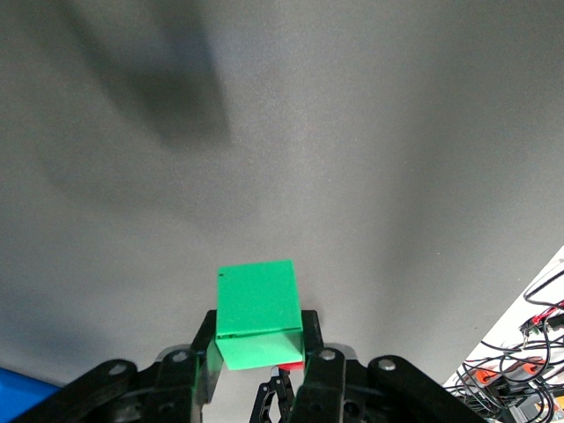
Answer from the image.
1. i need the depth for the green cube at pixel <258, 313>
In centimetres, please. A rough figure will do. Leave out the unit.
13
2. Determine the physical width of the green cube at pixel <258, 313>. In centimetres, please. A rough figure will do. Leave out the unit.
3
